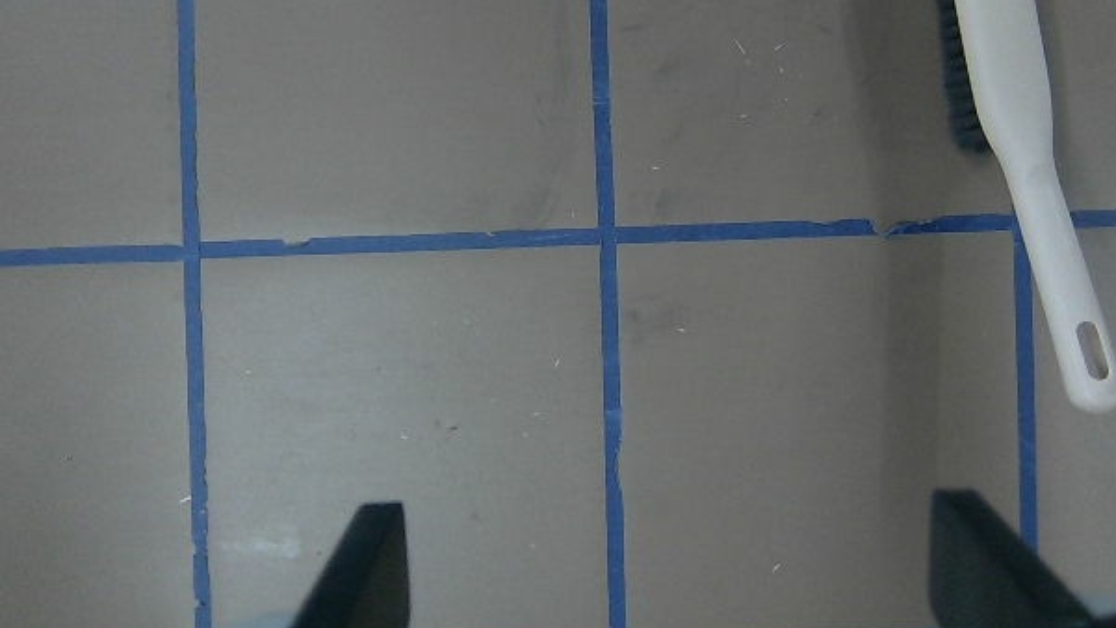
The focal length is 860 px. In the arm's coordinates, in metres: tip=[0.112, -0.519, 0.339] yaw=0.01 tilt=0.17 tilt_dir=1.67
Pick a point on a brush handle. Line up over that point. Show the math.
Brush handle: pixel (1083, 346)
Going straight down, the gripper lands at: (635, 343)
Offset right in the image ≈ 0.213 m
Offset up in the image ≈ 0.001 m
Image right, in the arm's axes = (cos(yaw), sin(yaw)) = (cos(0.01), sin(0.01)) = (1.000, 0.010)
Image up, in the arm's axes = (-sin(yaw), cos(yaw)) = (-0.010, 1.000)
Move = offset right × image right + offset up × image up = 0.213 × (1.000, 0.010) + 0.001 × (-0.010, 1.000) = (0.213, 0.003) m
New position = tip + move = (0.112, -0.519) + (0.213, 0.003) = (0.325, -0.516) m
Distance to move = √(0.213² + 0.003²) = 0.213 m
Lined up before moving (within 0.02 m)? 0.213 ≥ 0.02, so no
